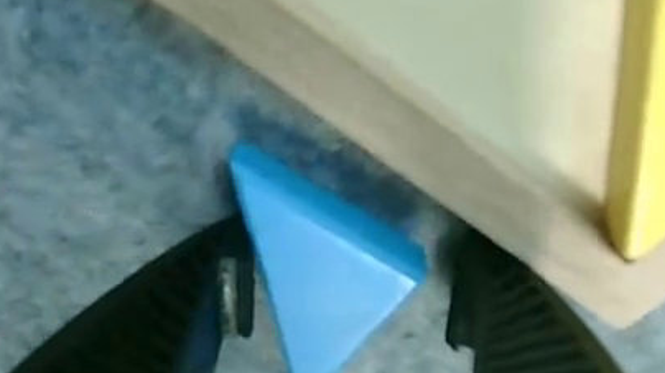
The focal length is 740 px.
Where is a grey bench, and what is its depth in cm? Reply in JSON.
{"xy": [51, 135], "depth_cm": 10.8}
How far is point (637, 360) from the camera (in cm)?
12.5
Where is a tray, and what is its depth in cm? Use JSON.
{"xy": [247, 18], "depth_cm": 9.1}
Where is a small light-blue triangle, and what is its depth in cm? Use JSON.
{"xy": [321, 281], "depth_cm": 10.6}
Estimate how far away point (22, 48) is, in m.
0.102
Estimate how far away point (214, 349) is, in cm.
10.8
